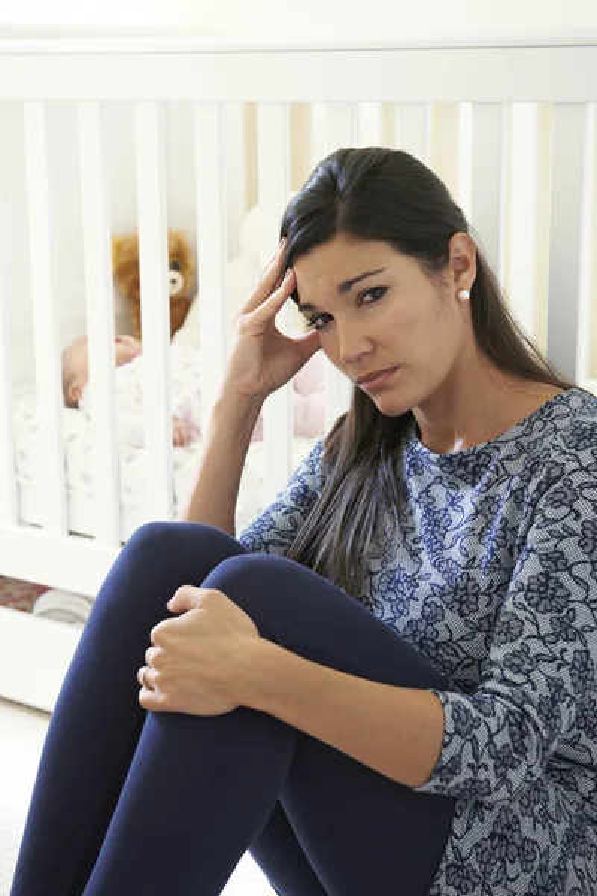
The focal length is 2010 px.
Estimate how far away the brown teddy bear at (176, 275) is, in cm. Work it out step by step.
Edges: (171, 229), (171, 336)
Physical size ≈ 19.3 cm
Apparent size = 336 - 229 = 107 px
Distance = focal length · physical size / apparent size = 2010 · 19.3 / 107 = 362.6 cm
